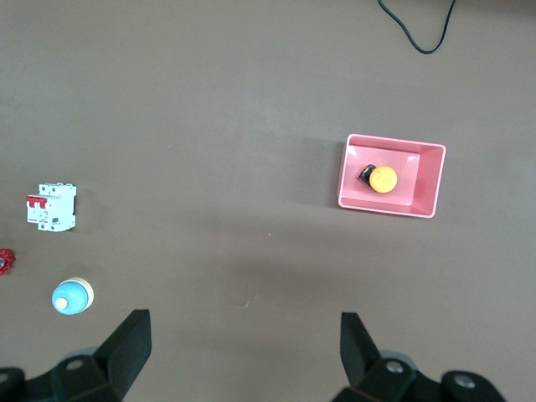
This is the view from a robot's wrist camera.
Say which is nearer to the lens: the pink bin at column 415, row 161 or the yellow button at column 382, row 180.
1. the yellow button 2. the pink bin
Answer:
1
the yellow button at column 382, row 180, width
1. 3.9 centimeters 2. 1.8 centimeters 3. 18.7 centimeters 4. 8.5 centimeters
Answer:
1
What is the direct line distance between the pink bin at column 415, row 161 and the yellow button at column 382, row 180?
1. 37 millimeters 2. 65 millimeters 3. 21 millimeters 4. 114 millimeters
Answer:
4
